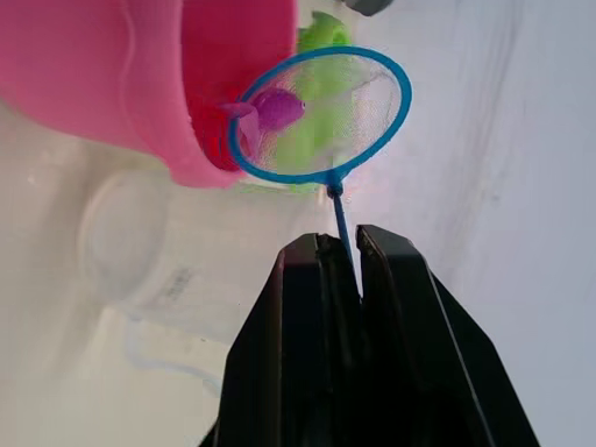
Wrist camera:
Q1. How far off is the spot at x=177, y=111 from whoever took this picture? Give it in centimetres.
A1. 14.9

Q2. closer to camera: the spot at x=27, y=112 or the spot at x=86, y=161?
A2. spot at x=27, y=112

Q3. Guess how far the spot at x=165, y=136 is from the lens. Give it in centimetres.
A3. 15.6

Q4. Depth estimate for the spot at x=42, y=160, please. Give it in centimetres.
A4. 20.0

